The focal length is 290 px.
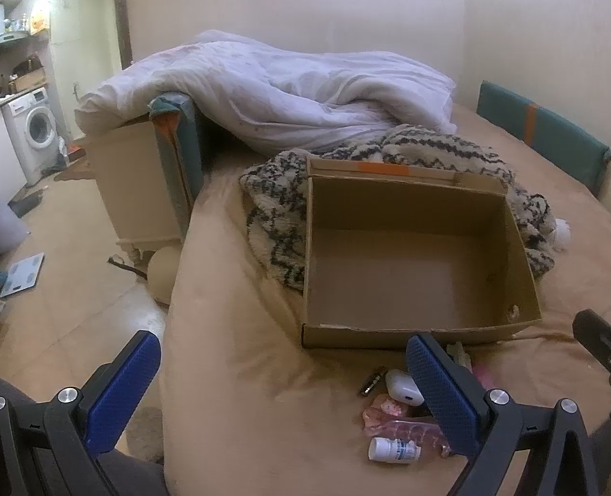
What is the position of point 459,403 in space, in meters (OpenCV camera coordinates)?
(0.047, 0.046, 0.070)

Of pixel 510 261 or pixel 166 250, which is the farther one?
pixel 166 250

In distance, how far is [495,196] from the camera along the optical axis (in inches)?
13.42

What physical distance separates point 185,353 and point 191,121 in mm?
438

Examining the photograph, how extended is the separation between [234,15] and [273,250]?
5.118ft

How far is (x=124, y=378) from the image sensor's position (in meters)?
0.076

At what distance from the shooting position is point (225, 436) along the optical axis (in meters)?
0.243

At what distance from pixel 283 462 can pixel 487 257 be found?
1.265ft

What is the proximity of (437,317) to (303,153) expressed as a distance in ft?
1.382

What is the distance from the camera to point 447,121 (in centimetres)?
90.2

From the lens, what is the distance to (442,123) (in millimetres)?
789

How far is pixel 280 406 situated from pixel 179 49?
3.321 feet

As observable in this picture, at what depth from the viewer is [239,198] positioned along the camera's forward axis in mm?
565

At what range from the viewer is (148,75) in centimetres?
54.6

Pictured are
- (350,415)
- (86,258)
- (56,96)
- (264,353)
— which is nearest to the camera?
(350,415)

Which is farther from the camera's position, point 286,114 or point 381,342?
point 286,114

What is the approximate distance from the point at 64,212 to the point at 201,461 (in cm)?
185.5

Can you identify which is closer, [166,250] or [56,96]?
[166,250]

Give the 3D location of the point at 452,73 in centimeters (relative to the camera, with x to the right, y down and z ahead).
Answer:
(101.2, -116.3, 155.0)

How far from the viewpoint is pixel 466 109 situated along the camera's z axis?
1.427 m

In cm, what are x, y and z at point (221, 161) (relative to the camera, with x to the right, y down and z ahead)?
(-21.2, -22.2, 70.7)

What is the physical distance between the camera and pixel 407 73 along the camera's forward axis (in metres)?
1.059

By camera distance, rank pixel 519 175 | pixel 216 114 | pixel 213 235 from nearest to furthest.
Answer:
pixel 213 235, pixel 216 114, pixel 519 175
